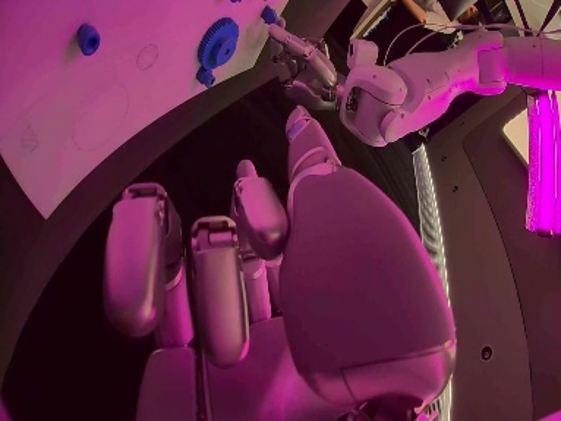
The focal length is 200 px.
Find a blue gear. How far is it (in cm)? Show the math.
Position in the image: (218, 44)
Opposite edges: (203, 66), (234, 21)
Span in pixels = √((234 − 203)² + (66 − 21)²) = 55 px
Physical span ≈ 5.9 cm
Distance = focal length × physical span ÷ span in pixels = 200 × 5.9 ÷ 55 = 21.5 cm
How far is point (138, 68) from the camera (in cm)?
13.2
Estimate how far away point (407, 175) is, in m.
2.258
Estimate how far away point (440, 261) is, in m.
1.460
